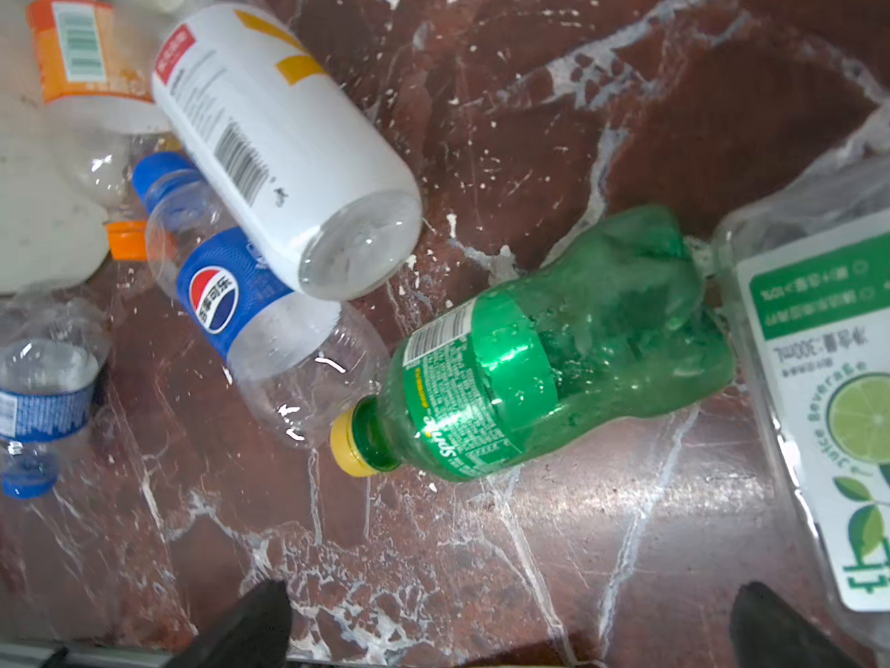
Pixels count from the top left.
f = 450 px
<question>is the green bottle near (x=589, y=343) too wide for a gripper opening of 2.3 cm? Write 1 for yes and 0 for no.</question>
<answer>1</answer>
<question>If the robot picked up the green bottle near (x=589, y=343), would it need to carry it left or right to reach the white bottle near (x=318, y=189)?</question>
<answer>Left</answer>
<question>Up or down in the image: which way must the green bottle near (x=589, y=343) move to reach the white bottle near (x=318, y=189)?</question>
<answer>Up</answer>
